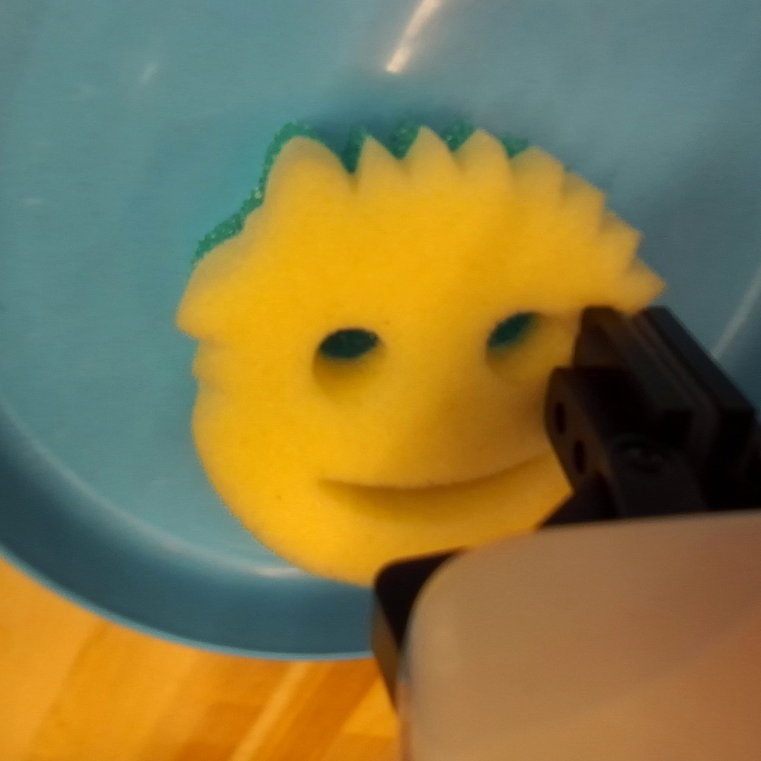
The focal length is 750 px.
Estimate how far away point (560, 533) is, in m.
0.079
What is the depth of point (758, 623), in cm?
6.7
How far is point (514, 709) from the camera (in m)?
0.064
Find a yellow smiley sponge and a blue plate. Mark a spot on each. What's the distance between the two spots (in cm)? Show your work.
Yellow smiley sponge: at (412, 422), depth ≈ 15.7 cm
Blue plate: at (32, 325), depth ≈ 17.0 cm
Offset across the image ≈ 8.7 cm
Depth offset = 17.0 − 15.7 = 1.3 cm
Straight-line distance = √(offset across the image² + depth offset²) = √(8.7² + 1.3²) = 8.8 cm
